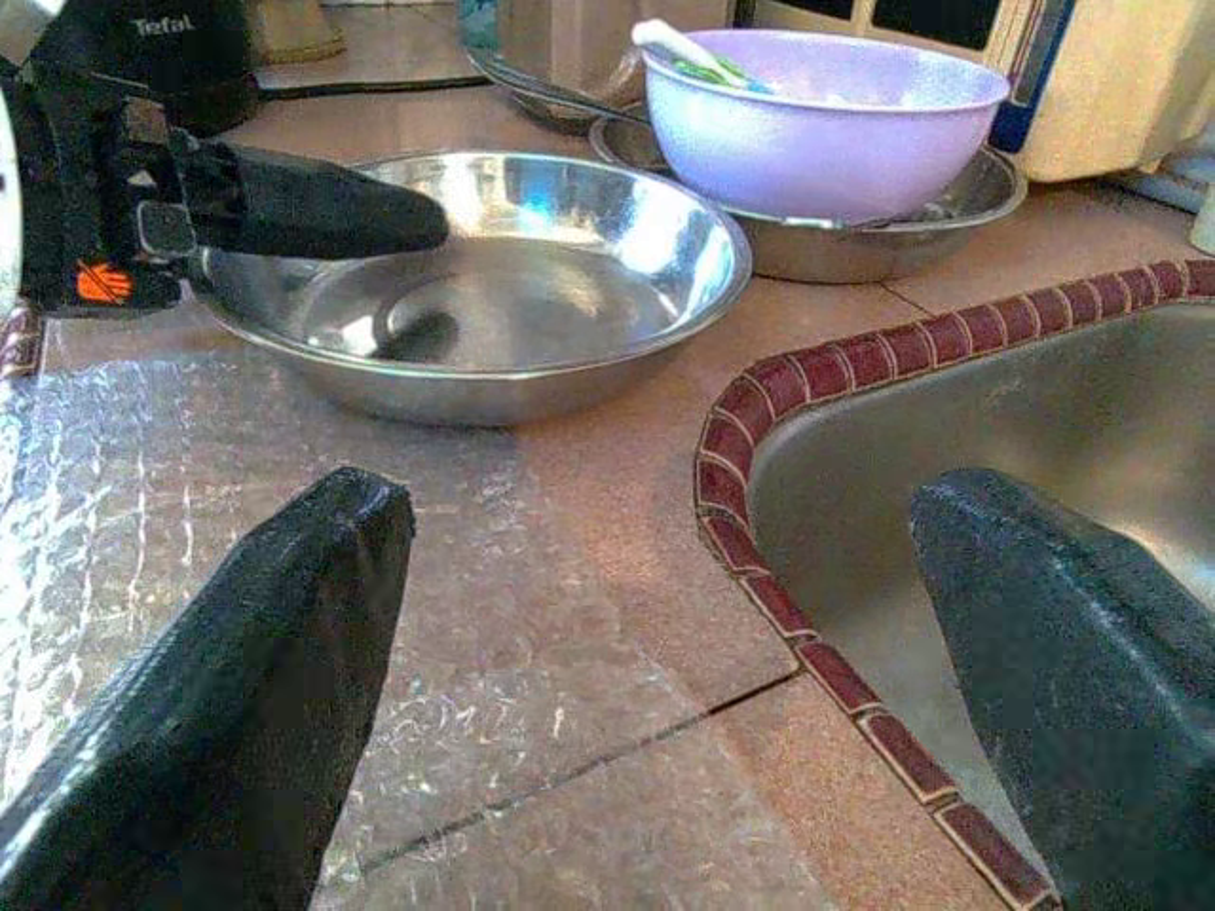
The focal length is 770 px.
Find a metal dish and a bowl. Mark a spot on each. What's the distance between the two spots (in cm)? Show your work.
Metal dish: pixel (576, 270), depth ~ 27.6 cm
Bowl: pixel (870, 124), depth ~ 25.1 cm
Difference across the image ~ 10.7 cm
Depth difference = 27.6 - 25.1 = 2.5 cm
Total distance = sqrt(difference across the image**2 + depth difference**2) = sqrt(10.7**2 + 2.5**2) = 11.0 cm
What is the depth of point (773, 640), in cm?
15.6
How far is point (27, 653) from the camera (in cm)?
14.4
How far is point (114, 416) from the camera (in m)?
0.21
